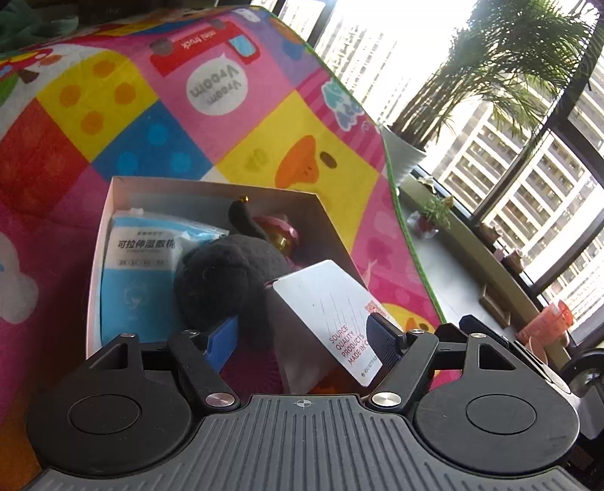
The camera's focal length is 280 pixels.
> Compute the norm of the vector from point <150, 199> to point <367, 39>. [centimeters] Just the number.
240.1
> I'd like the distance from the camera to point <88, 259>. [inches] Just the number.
7.8
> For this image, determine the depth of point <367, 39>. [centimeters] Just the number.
180.4
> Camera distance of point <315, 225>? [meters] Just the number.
0.277
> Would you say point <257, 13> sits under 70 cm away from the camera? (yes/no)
Yes
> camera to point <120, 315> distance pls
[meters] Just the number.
0.144
